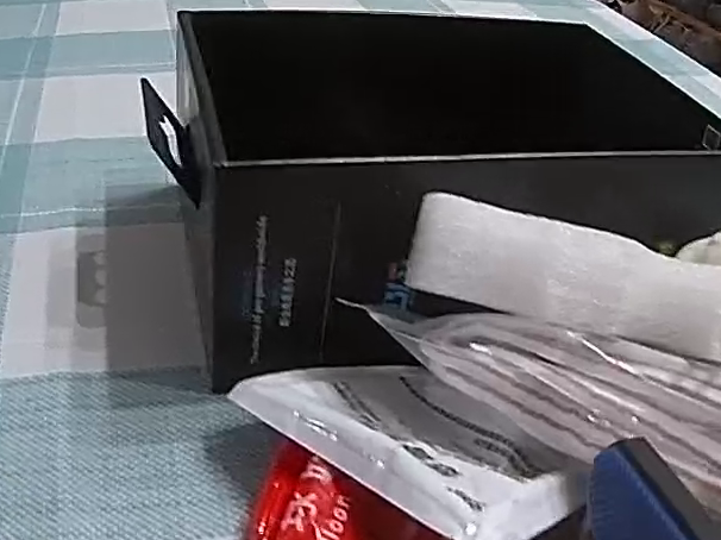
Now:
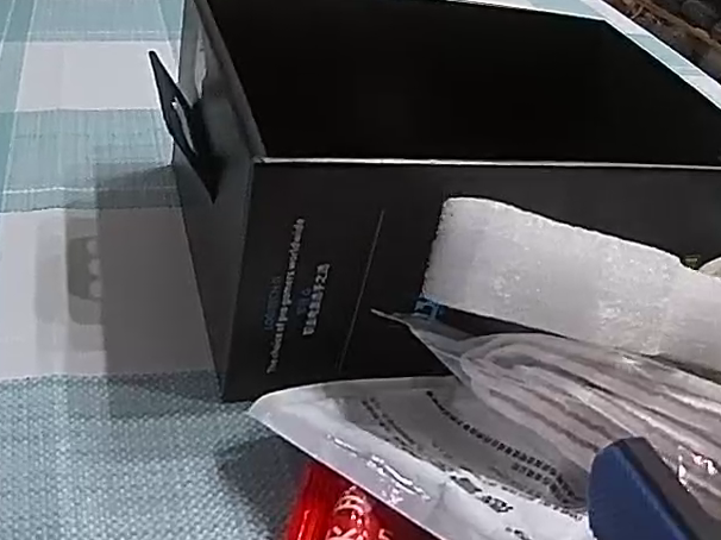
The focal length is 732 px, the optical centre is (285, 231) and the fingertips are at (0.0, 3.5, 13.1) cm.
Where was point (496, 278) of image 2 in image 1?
[452, 262]
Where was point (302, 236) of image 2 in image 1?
[267, 232]
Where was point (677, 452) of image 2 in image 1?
[625, 420]
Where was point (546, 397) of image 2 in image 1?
[497, 371]
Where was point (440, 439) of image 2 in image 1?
[406, 417]
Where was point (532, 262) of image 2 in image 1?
[486, 246]
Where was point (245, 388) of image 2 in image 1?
[228, 377]
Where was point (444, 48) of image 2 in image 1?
[428, 58]
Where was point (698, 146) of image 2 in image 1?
[675, 136]
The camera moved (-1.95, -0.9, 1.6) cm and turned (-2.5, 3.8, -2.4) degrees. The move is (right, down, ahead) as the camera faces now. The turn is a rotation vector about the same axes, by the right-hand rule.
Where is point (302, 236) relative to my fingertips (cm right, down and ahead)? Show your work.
Same point in image 1: (267, 232)
Lens distortion: small
With the camera's turn undone = (267, 232) rotated by (2.5, -3.8, 2.4) degrees = (219, 198)
Parallax in x = 219 - 302 = -83 px
Pixels from centre = 219 - 285 = -66 px
Depth = (focal length · move right - pixels from centre · move ahead) / parallax = (732 · (-1.95) - (-66) · 1.6) / (-83) = (-1427.4 - (-105.6)) / (-83) = -1321.8 / (-83) = 15.9 cm
Right of the camera = (x - centre x) · depth / focal length = (302 - 285) · 15.9 / 732 = 0.4 cm
Down from the camera = (y - centre y) · depth / focal length = (236 - 231) · 15.9 / 732 = 0.1 cm
From the fingertips = (right, down, depth) - fingertips = (0.4, 0.1, 15.9) - (0.0, 3.5, 13.1) = (0.4, -3.4, 2.8) cm
Between the fingers? no
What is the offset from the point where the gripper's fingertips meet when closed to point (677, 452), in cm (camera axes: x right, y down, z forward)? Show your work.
Same point in image 1: (625, 420)
Lens distortion: too large to triangulate
Estimated depth ≈ 12.4 cm
Right of the camera ≈ 7.7 cm
Down from the camera ≈ 4.3 cm
From the fingertips = (right, down, depth) - fingertips = (7.7, 4.3, 12.4) - (0.0, 3.5, 13.1) = (7.7, 0.8, -0.7) cm
Between the fingers? no
